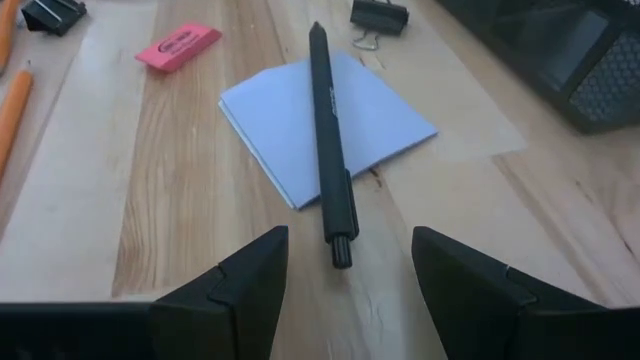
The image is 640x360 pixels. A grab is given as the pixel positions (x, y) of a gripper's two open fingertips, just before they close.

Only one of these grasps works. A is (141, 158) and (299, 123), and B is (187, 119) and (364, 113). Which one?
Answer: B

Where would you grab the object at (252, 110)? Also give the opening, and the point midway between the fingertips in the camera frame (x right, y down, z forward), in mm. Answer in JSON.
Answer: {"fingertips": [[205, 133], [359, 121]], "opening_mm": 71, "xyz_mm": [-17, -25, 150]}

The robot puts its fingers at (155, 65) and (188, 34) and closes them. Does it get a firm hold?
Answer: No

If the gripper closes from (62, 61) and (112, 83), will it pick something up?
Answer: No

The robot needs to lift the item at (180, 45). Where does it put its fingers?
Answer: [[153, 40], [207, 59]]

